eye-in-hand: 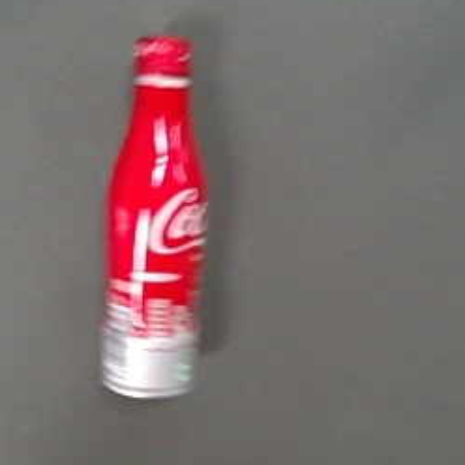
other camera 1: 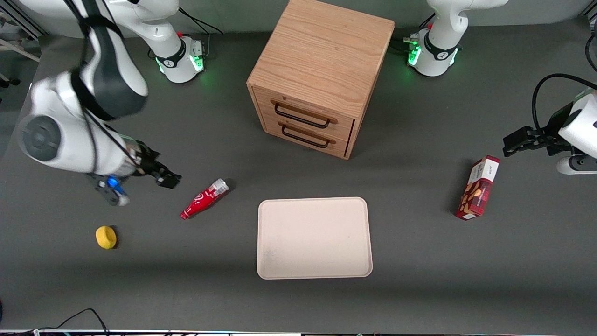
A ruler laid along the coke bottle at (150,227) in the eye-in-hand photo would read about 18.2cm.
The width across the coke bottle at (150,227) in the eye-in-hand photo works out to 5.0cm.
